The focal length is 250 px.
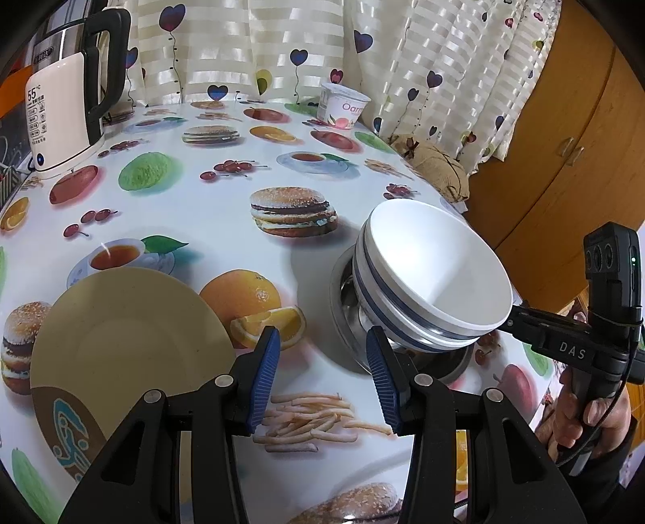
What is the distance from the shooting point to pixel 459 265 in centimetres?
17.3

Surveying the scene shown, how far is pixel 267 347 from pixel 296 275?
114 millimetres

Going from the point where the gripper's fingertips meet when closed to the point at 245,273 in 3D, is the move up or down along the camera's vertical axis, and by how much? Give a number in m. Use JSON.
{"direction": "up", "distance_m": 0.032}

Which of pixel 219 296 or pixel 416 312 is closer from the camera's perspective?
pixel 416 312

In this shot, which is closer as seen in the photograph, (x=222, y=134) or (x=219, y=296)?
(x=219, y=296)

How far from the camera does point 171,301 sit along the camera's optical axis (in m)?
0.13

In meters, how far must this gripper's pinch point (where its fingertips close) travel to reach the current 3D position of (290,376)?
0.05

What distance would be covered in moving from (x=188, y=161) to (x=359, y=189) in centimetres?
23.4

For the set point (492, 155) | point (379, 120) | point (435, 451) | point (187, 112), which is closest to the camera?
point (435, 451)

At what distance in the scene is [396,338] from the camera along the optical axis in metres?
0.14

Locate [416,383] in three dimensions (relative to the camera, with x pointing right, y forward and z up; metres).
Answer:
(0.032, 0.072, -0.037)

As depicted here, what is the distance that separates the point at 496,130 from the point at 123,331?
3.663ft

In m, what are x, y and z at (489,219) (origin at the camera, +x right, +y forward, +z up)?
(0.739, 0.886, 0.225)

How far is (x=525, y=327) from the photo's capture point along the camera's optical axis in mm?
163

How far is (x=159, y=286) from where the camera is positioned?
13.2 cm

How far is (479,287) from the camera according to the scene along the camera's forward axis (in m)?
0.16

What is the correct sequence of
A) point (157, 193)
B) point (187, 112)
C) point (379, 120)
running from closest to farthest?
point (157, 193)
point (187, 112)
point (379, 120)

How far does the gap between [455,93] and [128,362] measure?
1080 mm

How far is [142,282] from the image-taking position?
129 millimetres

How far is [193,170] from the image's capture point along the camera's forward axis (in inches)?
10.05

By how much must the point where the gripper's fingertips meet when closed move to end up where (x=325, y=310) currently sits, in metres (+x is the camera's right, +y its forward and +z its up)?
(0.004, 0.065, 0.003)

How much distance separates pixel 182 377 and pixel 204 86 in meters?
0.57

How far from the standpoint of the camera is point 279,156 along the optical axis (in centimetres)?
32.4

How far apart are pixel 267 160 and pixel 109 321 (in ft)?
0.90

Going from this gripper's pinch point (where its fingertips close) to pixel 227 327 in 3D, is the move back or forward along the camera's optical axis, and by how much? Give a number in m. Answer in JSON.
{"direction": "forward", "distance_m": 0.032}

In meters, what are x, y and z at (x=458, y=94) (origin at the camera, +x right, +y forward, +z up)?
(0.517, 0.647, 0.660)

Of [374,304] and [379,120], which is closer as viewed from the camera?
[374,304]
